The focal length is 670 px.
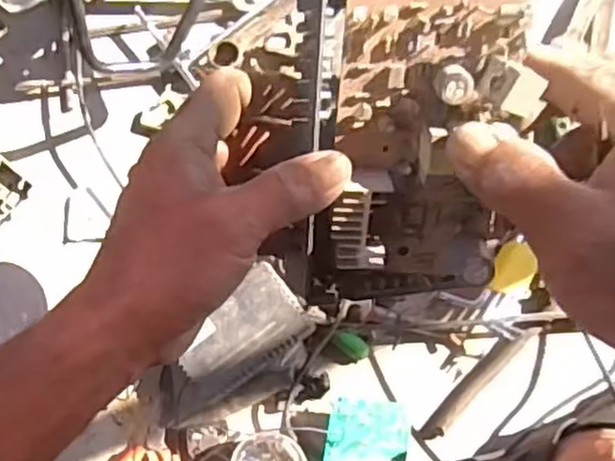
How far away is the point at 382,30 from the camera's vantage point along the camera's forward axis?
0.31 m

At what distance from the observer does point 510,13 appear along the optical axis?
0.981 ft

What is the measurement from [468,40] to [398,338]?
1.738 ft

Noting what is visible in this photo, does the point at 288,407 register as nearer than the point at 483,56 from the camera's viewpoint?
No

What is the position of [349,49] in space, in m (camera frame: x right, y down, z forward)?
(0.014, -0.073, 0.314)

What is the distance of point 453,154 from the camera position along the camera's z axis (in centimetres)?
28.9

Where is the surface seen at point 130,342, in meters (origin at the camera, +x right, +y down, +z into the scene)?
(-0.073, 0.046, 0.267)

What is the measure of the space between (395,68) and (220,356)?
1.590ft

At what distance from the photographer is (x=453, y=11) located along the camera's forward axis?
0.31 metres

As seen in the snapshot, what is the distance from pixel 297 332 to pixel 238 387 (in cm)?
9.0

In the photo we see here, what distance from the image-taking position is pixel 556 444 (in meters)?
0.74

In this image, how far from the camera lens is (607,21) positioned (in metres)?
0.92

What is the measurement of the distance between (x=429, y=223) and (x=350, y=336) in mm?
480

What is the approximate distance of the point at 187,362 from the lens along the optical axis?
2.417ft

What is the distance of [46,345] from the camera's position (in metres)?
0.26

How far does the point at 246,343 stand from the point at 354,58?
0.47 meters

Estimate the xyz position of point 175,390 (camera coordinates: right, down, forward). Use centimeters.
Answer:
(-15.9, 19.4, 78.2)

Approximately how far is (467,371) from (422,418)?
73 millimetres

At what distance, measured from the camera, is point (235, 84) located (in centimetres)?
31.2
